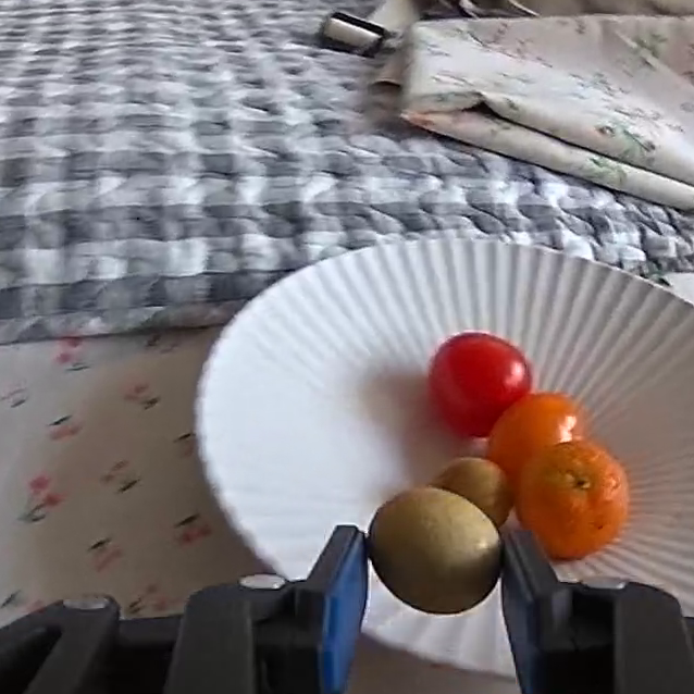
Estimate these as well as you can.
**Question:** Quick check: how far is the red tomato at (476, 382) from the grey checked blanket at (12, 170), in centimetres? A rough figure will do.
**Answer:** 23 centimeters.

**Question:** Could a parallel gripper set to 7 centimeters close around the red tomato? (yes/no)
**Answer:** Yes.

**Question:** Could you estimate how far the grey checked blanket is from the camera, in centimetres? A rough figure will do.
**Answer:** 33 centimeters.

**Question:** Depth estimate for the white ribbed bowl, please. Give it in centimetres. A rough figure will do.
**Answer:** 32 centimeters.

